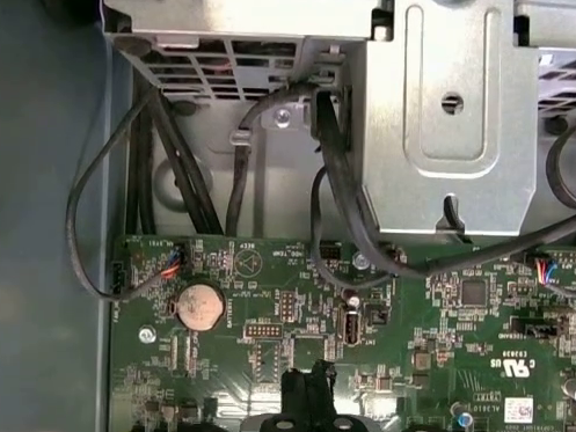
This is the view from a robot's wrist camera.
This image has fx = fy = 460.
### Does the camera see the point at x=102, y=217 from a shorter distance than the point at x=351, y=213? Return a boolean.
False

### Taking depth into account, what's the distance between the point at x=351, y=213 and the point at x=198, y=234?
About 0.099 m

### What's the 3D distance the point at x=36, y=407 to the point at x=483, y=335?
About 0.182 m

### What's the distance to the point at x=439, y=110 from the camera position?
About 0.125 m

### Say the depth of the point at x=198, y=234.
About 0.214 m

